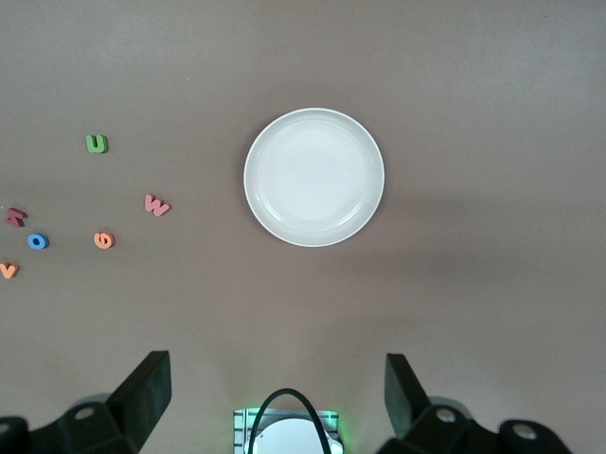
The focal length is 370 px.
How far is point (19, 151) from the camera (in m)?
0.51
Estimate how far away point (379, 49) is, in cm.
48.6
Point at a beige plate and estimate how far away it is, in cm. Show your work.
Location: (313, 178)
Endpoints: (243, 177), (383, 177)
Apparent size = 383 - 243 = 140 px
Physical size ≈ 19.8 cm
Distance = focal length × physical size / apparent size = 370 × 19.8 / 140 = 52.3 cm
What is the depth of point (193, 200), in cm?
54.6
